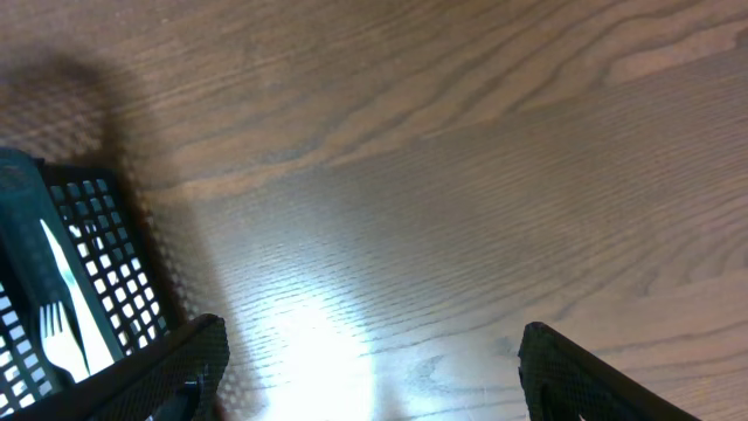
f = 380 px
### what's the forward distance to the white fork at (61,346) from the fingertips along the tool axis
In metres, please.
That'd be 0.152 metres.

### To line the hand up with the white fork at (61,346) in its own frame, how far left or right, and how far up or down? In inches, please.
Move the gripper 9.7 inches to the left and 6.0 inches down.

